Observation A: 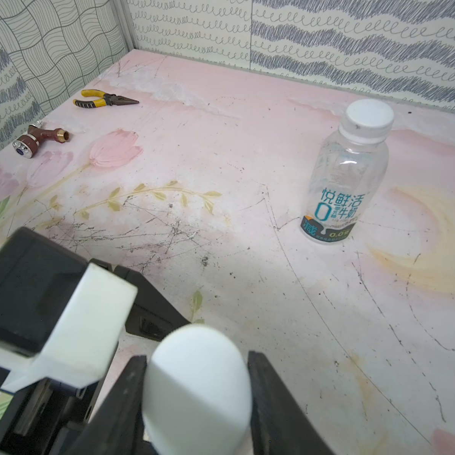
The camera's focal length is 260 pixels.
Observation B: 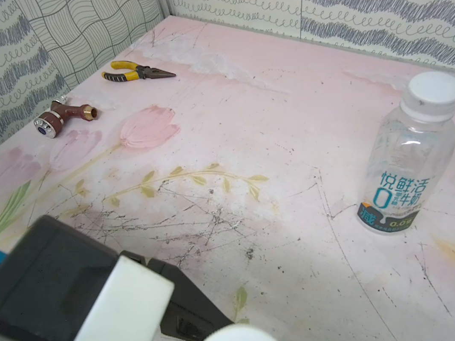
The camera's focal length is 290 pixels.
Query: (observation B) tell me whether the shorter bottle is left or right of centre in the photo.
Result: Right.
